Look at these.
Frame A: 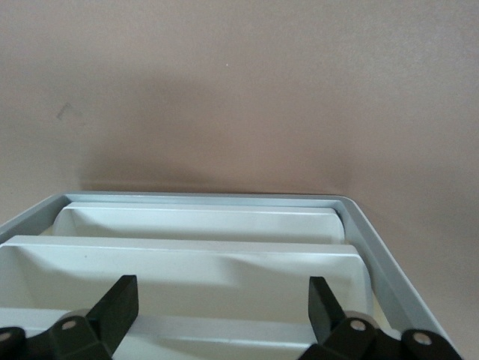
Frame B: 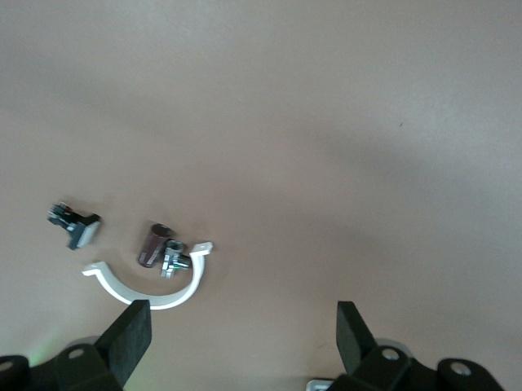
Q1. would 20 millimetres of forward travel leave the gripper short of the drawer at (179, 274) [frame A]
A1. yep

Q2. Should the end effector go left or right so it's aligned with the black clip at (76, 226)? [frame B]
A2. Should be left.

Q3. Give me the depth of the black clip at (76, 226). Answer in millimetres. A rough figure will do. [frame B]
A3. Around 437 millimetres.

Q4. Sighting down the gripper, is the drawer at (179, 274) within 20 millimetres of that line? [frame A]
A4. nope

